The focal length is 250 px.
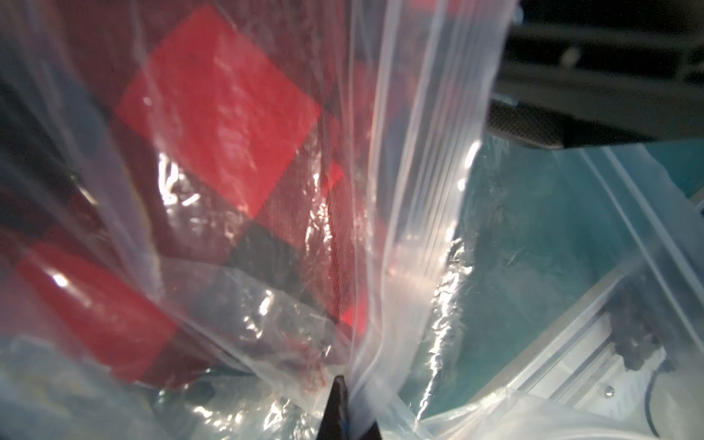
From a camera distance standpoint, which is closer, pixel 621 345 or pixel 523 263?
pixel 523 263

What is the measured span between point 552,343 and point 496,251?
0.096 meters

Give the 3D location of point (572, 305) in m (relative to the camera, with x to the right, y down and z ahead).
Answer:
(0.172, 0.059, 0.189)

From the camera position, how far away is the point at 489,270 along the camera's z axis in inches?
6.12

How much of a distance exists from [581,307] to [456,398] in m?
0.126

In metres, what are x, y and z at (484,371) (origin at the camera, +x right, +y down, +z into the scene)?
(0.091, 0.094, 0.166)

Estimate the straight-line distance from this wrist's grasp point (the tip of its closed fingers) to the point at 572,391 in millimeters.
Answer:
223

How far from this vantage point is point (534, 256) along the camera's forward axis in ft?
0.554

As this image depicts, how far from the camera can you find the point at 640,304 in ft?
0.715

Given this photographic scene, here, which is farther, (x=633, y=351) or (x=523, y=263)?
(x=633, y=351)

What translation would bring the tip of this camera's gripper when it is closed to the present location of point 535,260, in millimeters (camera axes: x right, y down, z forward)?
(128, -26, 74)

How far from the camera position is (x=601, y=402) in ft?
0.693

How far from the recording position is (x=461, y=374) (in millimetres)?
160

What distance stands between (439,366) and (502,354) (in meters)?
0.051

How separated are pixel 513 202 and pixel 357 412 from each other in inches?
5.85

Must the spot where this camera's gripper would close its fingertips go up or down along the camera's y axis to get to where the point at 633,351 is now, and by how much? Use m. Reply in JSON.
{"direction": "down", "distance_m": 0.057}

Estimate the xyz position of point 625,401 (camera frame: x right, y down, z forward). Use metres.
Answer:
(0.250, 0.150, 0.221)

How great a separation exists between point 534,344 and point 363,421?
17.6 centimetres

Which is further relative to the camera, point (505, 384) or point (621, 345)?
point (621, 345)

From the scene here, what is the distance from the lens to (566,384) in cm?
19.6

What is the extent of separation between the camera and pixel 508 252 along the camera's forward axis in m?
0.159

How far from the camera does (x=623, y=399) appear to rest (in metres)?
0.220

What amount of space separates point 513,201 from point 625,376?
0.697 feet

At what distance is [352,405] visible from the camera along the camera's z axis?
0.074 meters
